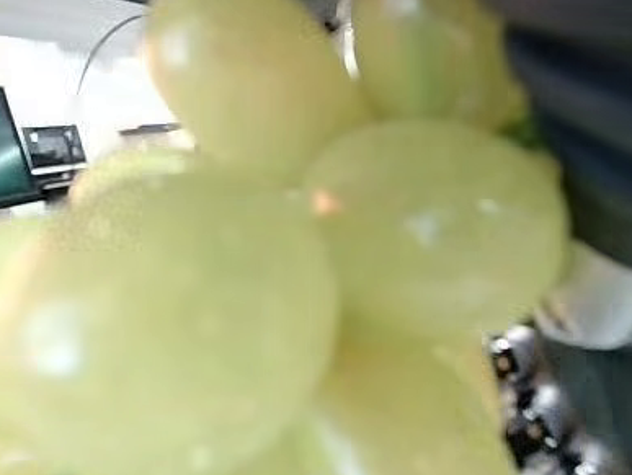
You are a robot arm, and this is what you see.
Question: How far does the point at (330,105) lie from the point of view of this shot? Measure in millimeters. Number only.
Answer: 71

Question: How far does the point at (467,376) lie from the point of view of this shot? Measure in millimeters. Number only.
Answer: 67

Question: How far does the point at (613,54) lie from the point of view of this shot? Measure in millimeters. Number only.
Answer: 51

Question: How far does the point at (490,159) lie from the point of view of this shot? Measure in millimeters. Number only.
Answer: 60

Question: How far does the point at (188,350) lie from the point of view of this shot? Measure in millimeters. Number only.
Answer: 52

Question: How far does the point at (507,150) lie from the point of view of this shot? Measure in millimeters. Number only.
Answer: 61

